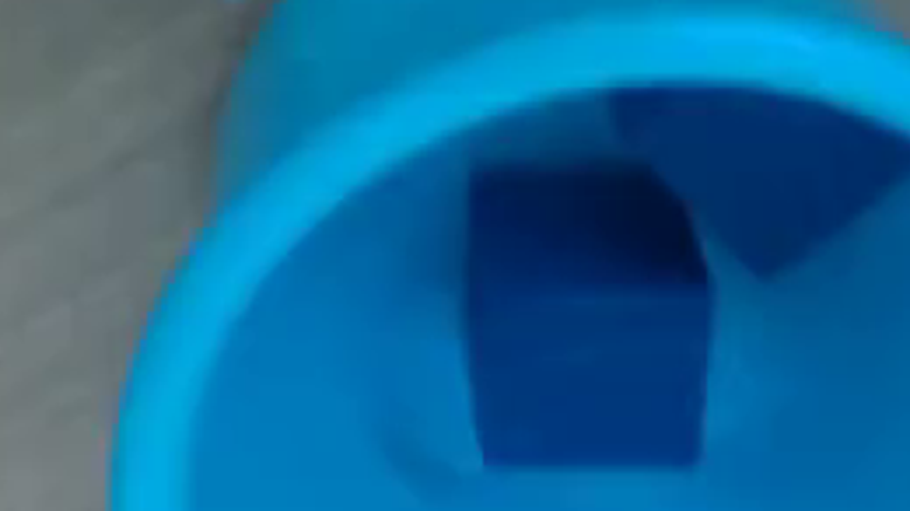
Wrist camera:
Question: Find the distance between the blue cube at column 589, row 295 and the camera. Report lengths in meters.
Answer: 0.238m

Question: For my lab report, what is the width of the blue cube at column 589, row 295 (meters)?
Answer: 0.027m

